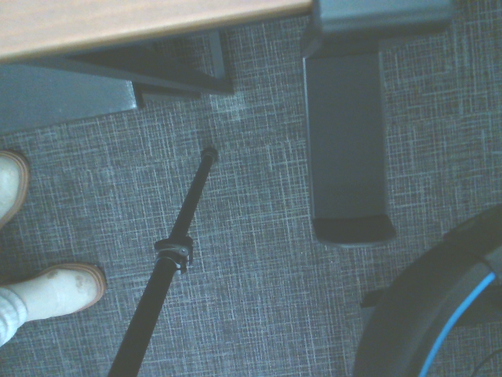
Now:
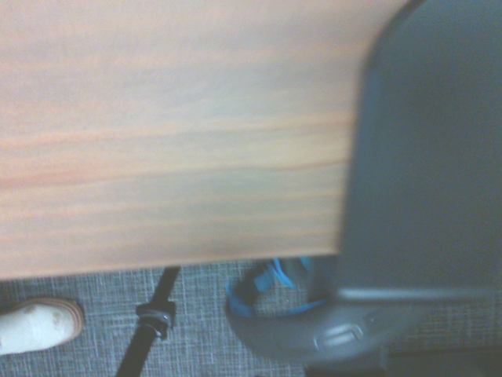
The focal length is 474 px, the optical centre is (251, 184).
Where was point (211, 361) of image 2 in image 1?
[232, 318]
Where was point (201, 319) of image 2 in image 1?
[219, 276]
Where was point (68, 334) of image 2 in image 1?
[91, 297]
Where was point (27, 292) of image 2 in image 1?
[49, 260]
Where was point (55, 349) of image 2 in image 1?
[79, 315]
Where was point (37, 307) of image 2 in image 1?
[59, 272]
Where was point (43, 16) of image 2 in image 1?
out of view
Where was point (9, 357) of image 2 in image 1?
[35, 325]
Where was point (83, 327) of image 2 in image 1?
[105, 291]
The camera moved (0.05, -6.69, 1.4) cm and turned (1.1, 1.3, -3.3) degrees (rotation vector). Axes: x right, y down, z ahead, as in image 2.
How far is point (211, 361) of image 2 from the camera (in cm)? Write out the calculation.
In image 1: (232, 318)
Lens distortion: small
Without the rotation = (232, 318) rotated by (-1.1, -1.3, 3.3) degrees = (213, 326)
Disparity in y = 326 - 361 = -35 px
Pixels from centre = 326 - 184 = 142 px
Depth = (focal length * move down - pixels from centre * move ahead) / disparity = (474 * (-6.69) - 142 * 1.4) / (-35) = (-3171.06 - 198.8) / (-35) = -3369.86 / (-35) = 96.3 cm
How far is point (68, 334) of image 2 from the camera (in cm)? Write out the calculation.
In image 1: (91, 297)
Lens distortion: small
Without the rotation = (91, 297) rotated by (-1.1, -1.3, 3.3) degrees = (72, 298)
Disparity in y = 298 - 334 = -36 px
Pixels from centre = 298 - 184 = 114 px
Depth = (focal length * move down - pixels from centre * move ahead) / disparity = (474 * (-6.69) - 114 * 1.4) / (-36) = (-3171.06 - 159.6) / (-36) = -3330.66 / (-36) = 92.5 cm
